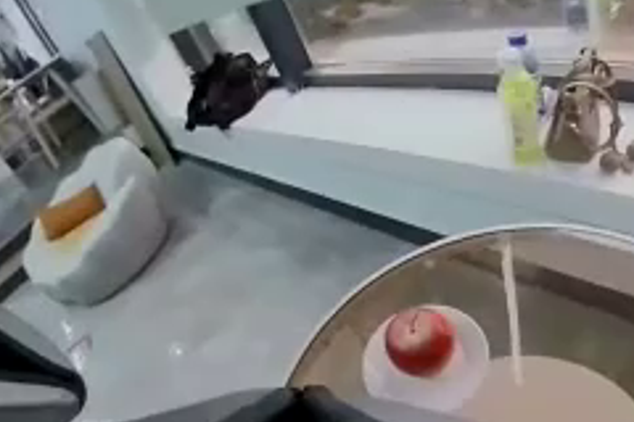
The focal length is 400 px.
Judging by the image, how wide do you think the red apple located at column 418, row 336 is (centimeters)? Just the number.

7.9

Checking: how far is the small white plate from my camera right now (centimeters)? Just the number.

44.1

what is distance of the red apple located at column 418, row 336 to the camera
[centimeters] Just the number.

44.4

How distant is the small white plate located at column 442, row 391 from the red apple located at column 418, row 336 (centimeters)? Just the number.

8.1

